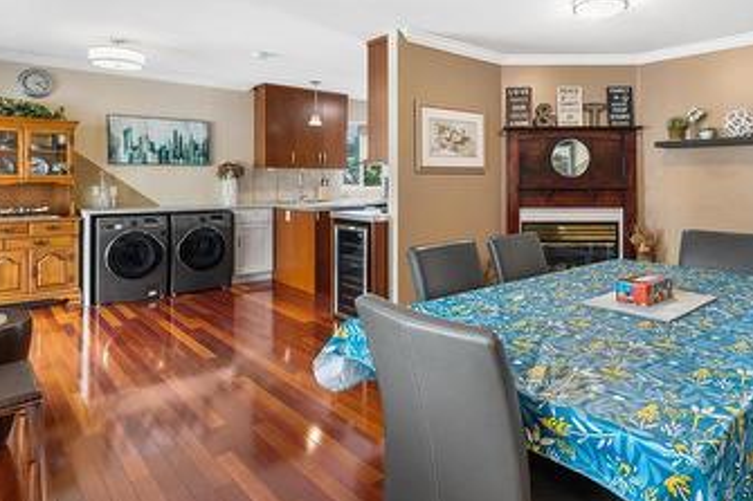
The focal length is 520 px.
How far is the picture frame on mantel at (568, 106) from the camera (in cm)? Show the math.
Endpoints: (569, 85), (569, 126)
Real span: about 35.4 cm
Apparent span = 126 - 85 = 41 px
Depth = focal length * real span / apparent span = 520 * 35.4 / 41 = 449.0 cm
